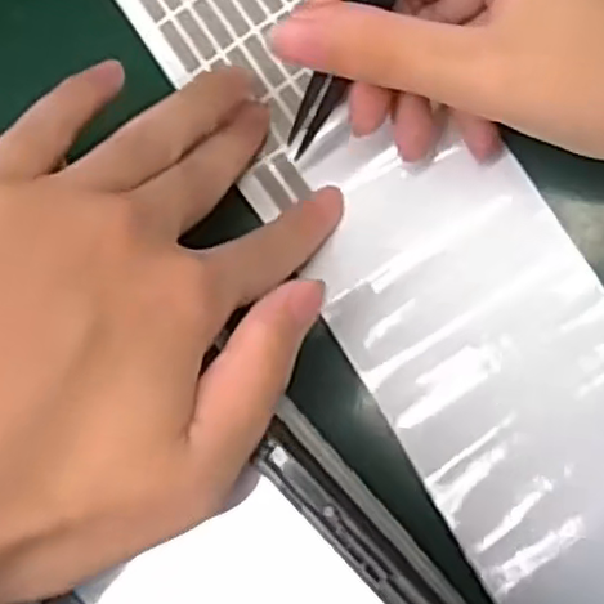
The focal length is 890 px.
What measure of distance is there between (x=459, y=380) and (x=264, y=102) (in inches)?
4.50

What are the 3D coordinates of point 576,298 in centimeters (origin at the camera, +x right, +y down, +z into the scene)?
(8.6, -0.1, 27.3)

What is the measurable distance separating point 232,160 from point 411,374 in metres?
0.089

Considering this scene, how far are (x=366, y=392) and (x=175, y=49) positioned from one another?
135mm

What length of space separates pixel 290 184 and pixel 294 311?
7.7 cm

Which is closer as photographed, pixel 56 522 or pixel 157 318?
pixel 56 522

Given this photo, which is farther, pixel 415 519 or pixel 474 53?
pixel 415 519

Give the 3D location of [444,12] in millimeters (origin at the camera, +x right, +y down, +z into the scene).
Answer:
(44, -90, 264)

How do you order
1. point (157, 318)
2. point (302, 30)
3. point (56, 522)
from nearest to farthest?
point (56, 522) < point (157, 318) < point (302, 30)

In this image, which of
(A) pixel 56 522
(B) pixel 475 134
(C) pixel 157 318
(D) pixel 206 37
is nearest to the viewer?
(A) pixel 56 522

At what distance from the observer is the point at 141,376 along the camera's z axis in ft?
0.670

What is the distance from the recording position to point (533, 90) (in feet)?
0.739

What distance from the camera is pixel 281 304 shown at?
0.752 feet

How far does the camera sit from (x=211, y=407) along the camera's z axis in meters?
0.212

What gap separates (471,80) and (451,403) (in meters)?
0.107

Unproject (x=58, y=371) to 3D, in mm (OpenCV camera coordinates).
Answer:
(-50, 14, 195)

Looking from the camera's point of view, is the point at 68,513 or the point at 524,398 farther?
the point at 524,398

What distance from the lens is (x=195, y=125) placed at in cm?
26.1

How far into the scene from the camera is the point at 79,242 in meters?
0.210

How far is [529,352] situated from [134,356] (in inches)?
5.14

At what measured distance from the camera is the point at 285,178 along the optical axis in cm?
29.5

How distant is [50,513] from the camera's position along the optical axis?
19.0 cm

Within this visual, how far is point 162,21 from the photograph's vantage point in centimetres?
30.9
